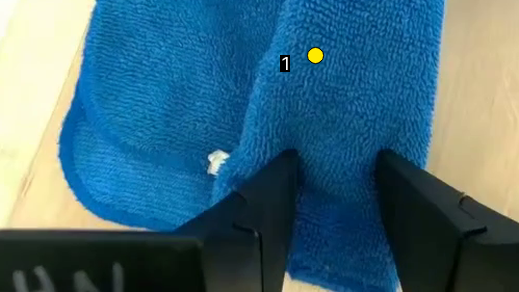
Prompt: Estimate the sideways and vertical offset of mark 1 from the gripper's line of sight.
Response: Adjust 1 cm to the left and 4 cm up.

